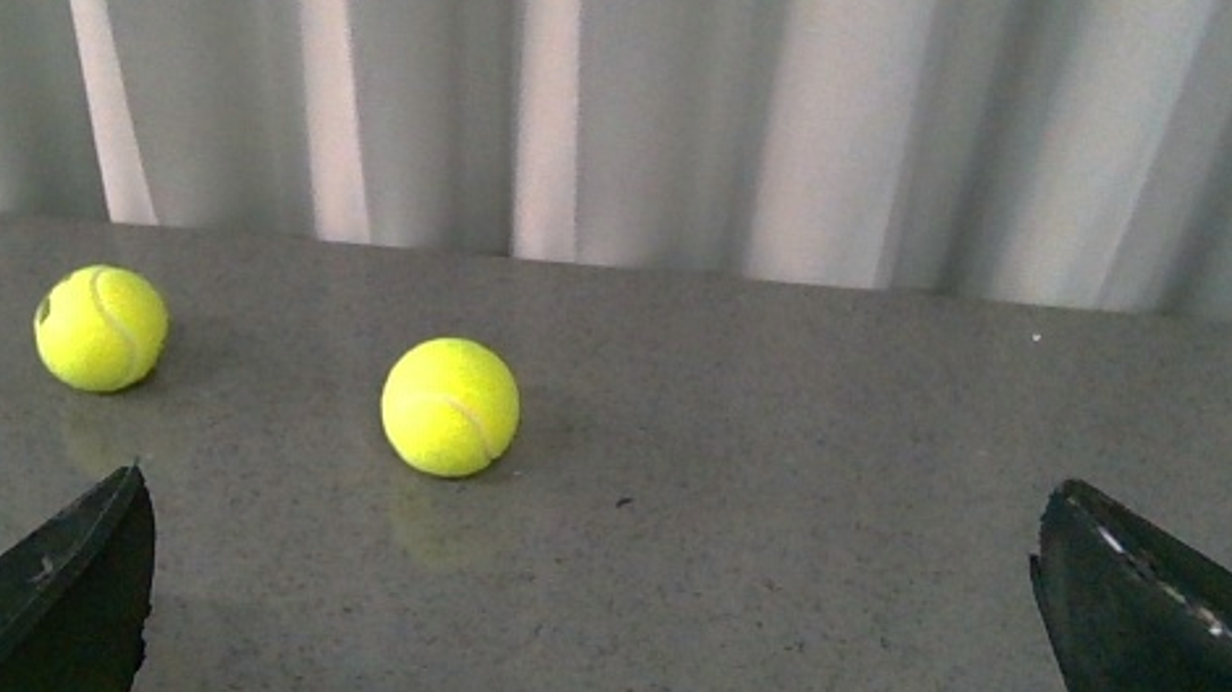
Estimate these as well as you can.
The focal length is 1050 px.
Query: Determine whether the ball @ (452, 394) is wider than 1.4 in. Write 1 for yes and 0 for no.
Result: 1
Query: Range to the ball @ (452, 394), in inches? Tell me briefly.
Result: The range from the camera to the ball @ (452, 394) is 19.5 in.
